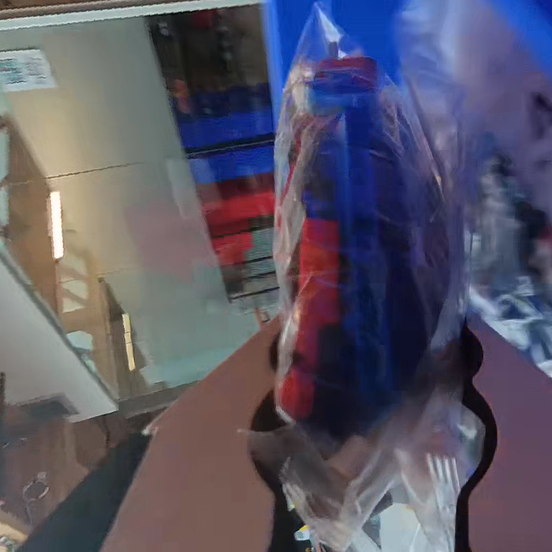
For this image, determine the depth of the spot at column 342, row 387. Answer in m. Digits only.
0.092

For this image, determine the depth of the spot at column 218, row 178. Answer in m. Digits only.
4.699

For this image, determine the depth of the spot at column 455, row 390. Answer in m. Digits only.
0.111

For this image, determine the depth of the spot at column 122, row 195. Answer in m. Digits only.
4.639

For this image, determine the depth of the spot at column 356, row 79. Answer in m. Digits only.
0.132

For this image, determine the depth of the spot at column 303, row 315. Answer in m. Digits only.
0.098

